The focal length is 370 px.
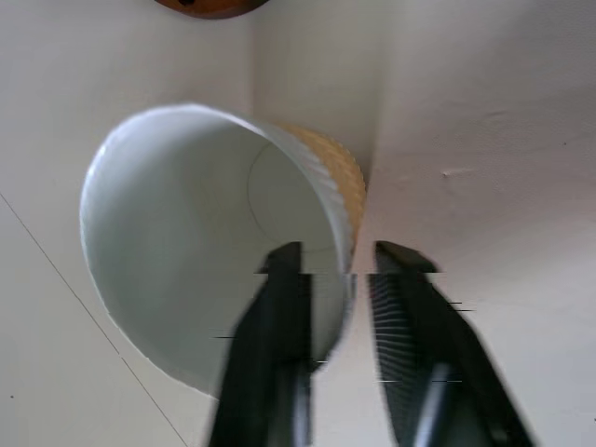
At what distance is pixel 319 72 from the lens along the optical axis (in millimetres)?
151

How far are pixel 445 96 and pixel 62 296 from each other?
27.3cm

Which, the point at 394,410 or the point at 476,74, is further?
the point at 476,74

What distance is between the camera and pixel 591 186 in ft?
0.427

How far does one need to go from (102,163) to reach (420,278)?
0.248 feet

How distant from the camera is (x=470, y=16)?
0.128 m

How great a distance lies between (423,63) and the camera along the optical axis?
0.451ft

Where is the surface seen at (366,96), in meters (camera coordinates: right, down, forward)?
(0.027, -0.052, 0.147)

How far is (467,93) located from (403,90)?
23 millimetres

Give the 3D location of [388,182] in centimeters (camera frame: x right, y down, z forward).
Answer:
(3.8, -1.8, 15.3)

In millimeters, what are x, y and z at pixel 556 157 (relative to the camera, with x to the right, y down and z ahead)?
(93, -24, 131)

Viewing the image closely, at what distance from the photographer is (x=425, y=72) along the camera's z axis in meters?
0.138

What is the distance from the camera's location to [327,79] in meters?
0.151

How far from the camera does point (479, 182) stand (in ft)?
0.467

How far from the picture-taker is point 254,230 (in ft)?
0.511

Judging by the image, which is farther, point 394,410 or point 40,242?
point 40,242

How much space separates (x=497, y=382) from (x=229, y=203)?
0.357 feet

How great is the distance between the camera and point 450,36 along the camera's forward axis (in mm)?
132

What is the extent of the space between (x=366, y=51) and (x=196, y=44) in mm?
77

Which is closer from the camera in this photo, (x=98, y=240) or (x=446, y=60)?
(x=98, y=240)

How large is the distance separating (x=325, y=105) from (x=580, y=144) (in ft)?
0.310

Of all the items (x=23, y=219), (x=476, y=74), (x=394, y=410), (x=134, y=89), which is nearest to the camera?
(x=394, y=410)

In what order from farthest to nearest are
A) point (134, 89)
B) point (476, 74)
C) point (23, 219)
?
point (23, 219) → point (134, 89) → point (476, 74)
